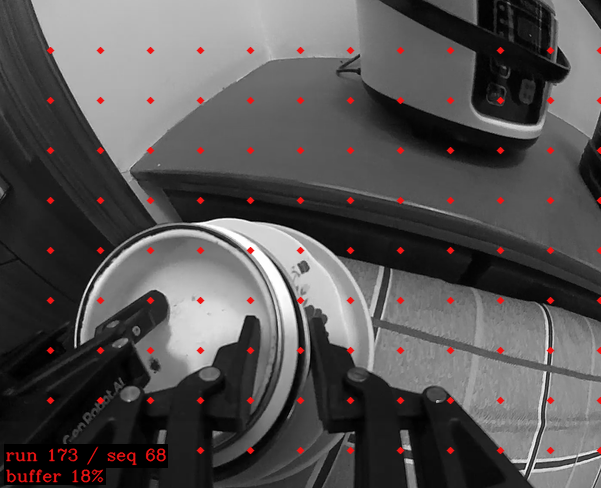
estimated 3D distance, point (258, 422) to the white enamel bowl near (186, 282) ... 0.097 m
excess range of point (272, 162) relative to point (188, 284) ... 0.075 m
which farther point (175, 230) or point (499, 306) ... point (499, 306)
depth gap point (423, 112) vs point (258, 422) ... 0.113 m
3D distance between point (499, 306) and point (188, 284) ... 0.224 m
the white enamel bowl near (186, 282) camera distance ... 0.141 m
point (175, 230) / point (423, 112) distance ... 0.203 m
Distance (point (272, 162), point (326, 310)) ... 0.134 m
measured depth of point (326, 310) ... 0.145 m
